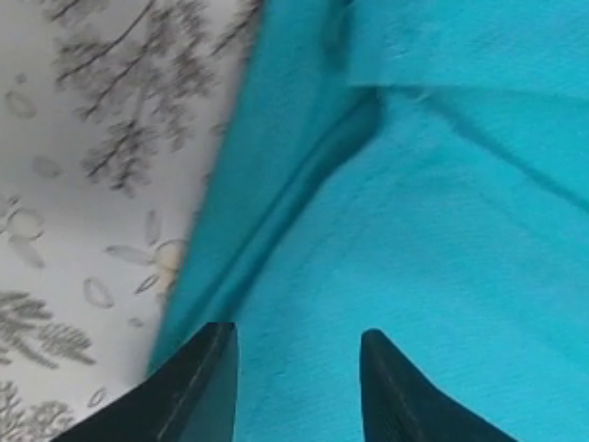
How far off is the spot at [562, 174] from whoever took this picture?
Approximately 6.9 inches.
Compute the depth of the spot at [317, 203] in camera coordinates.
That's 7.1 inches.
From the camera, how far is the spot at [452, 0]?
Its depth is about 6.2 inches.
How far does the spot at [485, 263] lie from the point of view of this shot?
7.3 inches, roughly.
